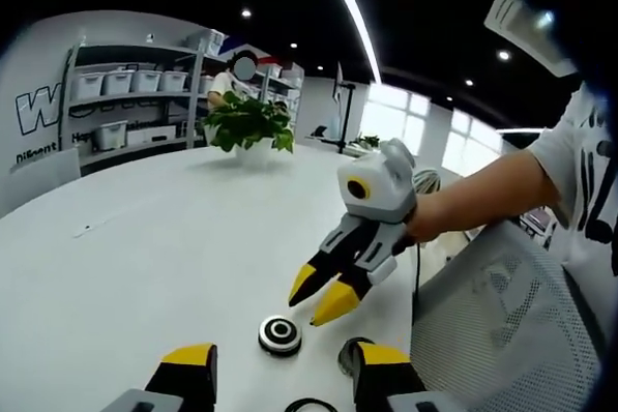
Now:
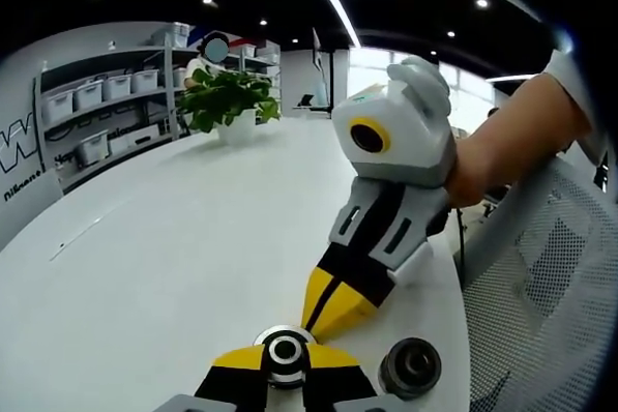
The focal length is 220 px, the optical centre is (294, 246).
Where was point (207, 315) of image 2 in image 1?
[225, 302]
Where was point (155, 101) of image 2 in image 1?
[177, 103]
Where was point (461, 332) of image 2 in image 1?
[404, 343]
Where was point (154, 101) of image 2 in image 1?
[176, 103]
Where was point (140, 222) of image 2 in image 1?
[166, 223]
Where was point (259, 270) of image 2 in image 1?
[264, 278]
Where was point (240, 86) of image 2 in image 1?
[264, 116]
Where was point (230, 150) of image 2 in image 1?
[244, 171]
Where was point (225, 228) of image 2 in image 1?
[240, 243]
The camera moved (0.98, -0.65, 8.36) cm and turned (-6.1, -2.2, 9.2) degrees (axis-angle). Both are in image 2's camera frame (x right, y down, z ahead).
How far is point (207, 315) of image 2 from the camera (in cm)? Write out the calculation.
Match in image 1: (225, 302)
Lens distortion: too large to triangulate
Estimated depth ≈ 16.3 cm
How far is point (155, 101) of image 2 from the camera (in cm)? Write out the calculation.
Match in image 1: (177, 103)
Lens distortion: too large to triangulate
Estimated depth ≈ 187.4 cm
